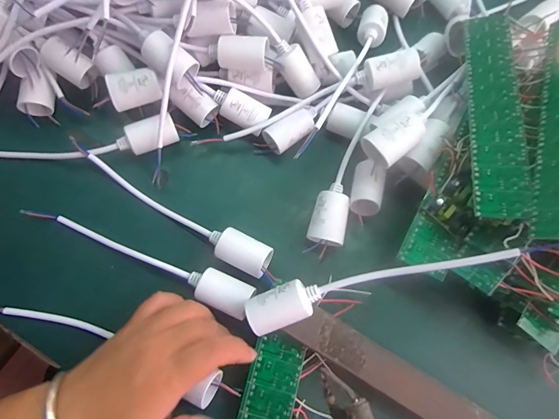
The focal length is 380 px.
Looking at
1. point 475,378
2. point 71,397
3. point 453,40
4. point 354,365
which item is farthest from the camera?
point 453,40

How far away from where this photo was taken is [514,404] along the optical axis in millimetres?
308

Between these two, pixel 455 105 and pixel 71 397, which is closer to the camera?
pixel 71 397

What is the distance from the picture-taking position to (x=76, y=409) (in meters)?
0.23

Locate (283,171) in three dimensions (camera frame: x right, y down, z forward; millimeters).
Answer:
(3, -37, 361)

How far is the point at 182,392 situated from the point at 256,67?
273 mm

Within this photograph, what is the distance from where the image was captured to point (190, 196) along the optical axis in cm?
35.3

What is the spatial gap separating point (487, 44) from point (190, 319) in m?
0.33

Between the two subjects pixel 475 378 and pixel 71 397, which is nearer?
pixel 71 397

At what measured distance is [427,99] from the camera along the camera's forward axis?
329mm

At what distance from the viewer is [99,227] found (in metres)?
0.39

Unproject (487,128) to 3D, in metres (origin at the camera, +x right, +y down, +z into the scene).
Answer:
(0.157, -0.061, 0.286)

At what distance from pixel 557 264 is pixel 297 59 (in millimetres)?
266

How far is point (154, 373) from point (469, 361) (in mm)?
257

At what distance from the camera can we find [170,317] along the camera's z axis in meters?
0.27

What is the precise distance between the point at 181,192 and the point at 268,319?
15.3cm

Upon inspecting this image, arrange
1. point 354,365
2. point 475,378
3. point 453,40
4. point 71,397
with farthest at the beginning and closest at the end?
1. point 453,40
2. point 475,378
3. point 354,365
4. point 71,397

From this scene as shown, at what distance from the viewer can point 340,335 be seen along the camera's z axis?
11.37 inches

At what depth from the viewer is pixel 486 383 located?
317 millimetres

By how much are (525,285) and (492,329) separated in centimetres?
6.4

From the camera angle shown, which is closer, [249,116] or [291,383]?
[291,383]

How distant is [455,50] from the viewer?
1.179 ft

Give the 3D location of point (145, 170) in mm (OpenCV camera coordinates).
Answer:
(-125, -36, 351)
